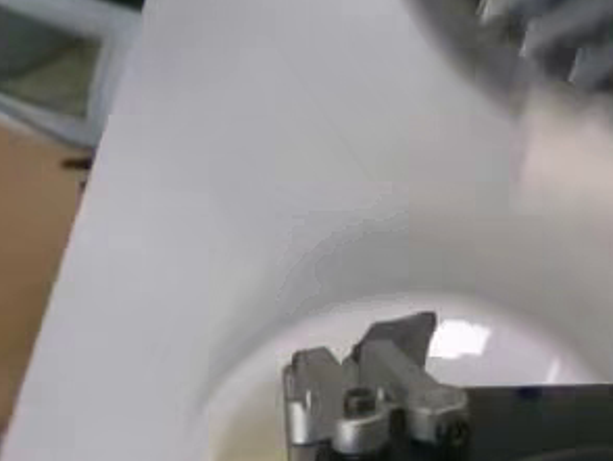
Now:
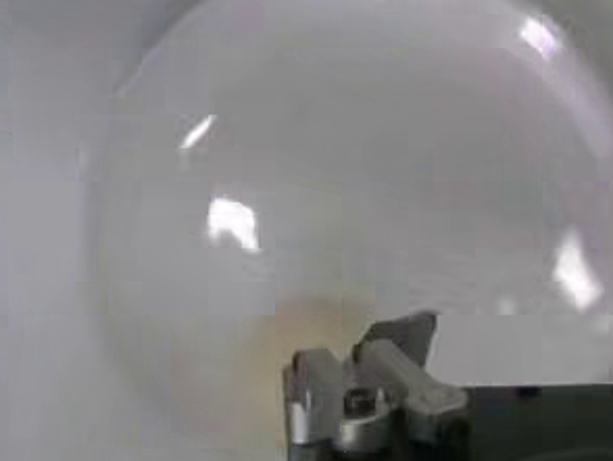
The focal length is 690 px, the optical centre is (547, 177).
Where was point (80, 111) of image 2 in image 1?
[159, 436]
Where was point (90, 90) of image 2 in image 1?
[167, 418]
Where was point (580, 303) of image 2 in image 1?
out of view
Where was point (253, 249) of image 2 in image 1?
out of view
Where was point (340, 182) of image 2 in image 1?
out of view
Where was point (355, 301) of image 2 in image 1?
out of view
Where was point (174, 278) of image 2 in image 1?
out of view
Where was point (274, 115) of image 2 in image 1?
hidden
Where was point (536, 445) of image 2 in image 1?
on the gripper
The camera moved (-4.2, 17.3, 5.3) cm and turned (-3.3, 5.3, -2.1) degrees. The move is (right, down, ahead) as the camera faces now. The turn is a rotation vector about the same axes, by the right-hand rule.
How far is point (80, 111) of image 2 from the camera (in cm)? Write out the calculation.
Same point in image 1: (159, 436)
Lens distortion: small
Without the rotation = (159, 436) rotated by (3.3, -5.3, 2.1) degrees = (70, 389)
Parallax in y = 389 - 111 = 278 px
Pixels from centre = 389 - 177 = 212 px
Depth = (focal length · move down - pixels from centre · move ahead) / parallax = (690 · 17.3 - 212 · 5.3) / 278 = (11937 - 1123.6) / 278 = 10813.4 / 278 = 38.9 cm
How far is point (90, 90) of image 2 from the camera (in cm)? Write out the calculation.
Same point in image 1: (167, 418)
Lens distortion: small
Without the rotation = (167, 418) rotated by (3.3, -5.3, 2.1) degrees = (79, 371)
Parallax in y = 371 - 90 = 281 px
Pixels from centre = 371 - 177 = 194 px
Depth = (focal length · move down - pixels from centre · move ahead) / parallax = (690 · 17.3 - 194 · 5.3) / 281 = (11937 - 1028.2) / 281 = 10908.8 / 281 = 38.8 cm
